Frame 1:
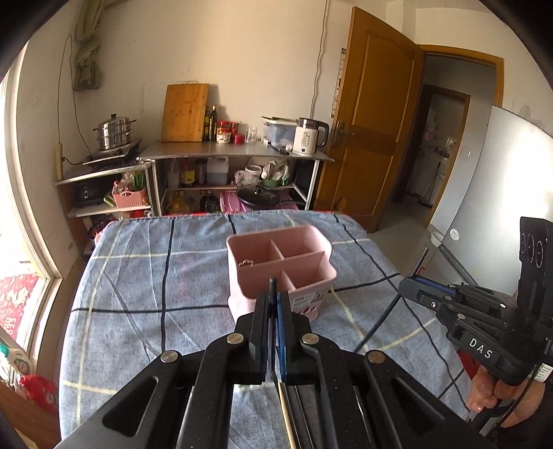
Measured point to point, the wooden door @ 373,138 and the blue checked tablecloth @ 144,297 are 168.7cm apart.
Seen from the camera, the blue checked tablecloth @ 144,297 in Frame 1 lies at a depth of 33.4cm.
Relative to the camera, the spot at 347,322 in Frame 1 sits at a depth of 35.9cm.
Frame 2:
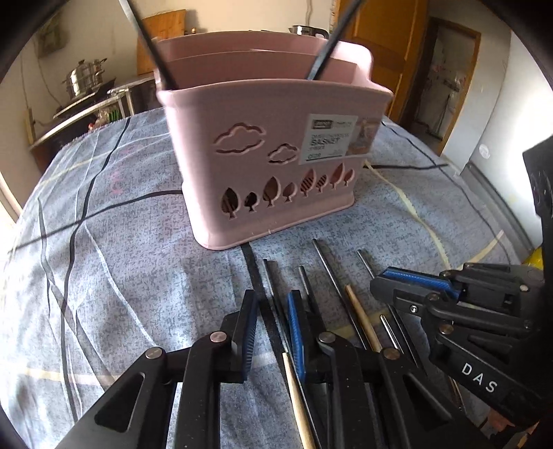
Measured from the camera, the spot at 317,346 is 7.7cm away.
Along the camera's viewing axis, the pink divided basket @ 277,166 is 11.8cm out.
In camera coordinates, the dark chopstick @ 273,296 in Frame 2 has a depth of 12.8cm.
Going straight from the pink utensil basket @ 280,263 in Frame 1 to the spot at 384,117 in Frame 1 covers 160.0cm.
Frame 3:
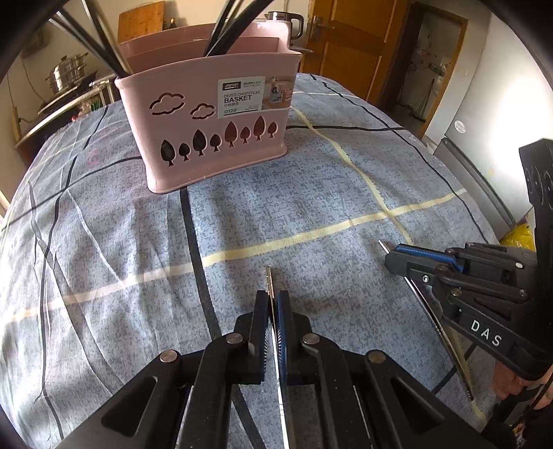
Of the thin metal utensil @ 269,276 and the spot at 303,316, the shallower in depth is the spot at 303,316.
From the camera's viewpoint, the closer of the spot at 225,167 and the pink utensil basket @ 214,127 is the pink utensil basket @ 214,127.
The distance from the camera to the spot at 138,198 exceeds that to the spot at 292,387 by 5.6cm.
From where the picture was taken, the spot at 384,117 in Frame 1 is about 125.3cm away.
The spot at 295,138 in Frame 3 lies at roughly 22.3cm from the camera.
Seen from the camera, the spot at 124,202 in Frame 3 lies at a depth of 15.3cm.
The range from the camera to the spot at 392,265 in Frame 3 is 14.0cm.
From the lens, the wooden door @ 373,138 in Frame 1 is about 135.7cm away.
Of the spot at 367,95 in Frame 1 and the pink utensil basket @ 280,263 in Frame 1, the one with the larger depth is the spot at 367,95 in Frame 1.
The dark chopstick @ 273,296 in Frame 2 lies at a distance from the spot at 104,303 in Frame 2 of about 12.1cm.
